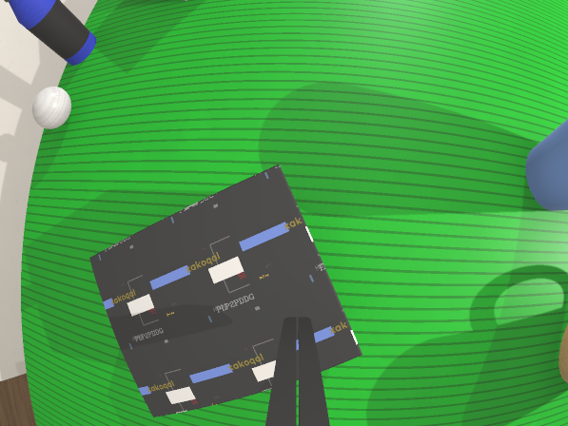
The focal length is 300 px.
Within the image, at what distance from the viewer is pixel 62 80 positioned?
250 mm

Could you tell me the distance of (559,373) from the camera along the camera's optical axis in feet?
0.505

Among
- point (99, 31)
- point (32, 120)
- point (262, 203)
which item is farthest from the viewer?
point (32, 120)

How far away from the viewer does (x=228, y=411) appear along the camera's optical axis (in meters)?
0.184

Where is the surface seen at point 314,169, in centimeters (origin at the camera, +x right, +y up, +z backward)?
(2.1, 3.0, -20.3)

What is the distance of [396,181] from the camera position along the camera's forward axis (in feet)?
0.642

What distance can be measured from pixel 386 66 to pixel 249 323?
211mm

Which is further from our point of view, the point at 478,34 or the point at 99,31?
the point at 99,31

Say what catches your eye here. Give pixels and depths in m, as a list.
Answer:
- bottle [50,23]: 0.183 m
- cup [563,164]: 0.133 m
- ball [51,107]: 0.205 m
- box [219,296]: 0.129 m

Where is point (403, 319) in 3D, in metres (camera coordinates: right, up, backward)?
(0.081, -0.072, -0.181)

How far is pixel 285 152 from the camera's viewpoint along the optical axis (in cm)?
20.7

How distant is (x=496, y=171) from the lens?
0.188m

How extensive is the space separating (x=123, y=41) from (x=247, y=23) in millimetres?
137

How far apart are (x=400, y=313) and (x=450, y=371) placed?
0.064 metres

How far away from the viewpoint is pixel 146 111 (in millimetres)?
226

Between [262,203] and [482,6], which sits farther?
[482,6]

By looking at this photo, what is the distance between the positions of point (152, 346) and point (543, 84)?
378mm

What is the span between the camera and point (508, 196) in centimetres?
18.4
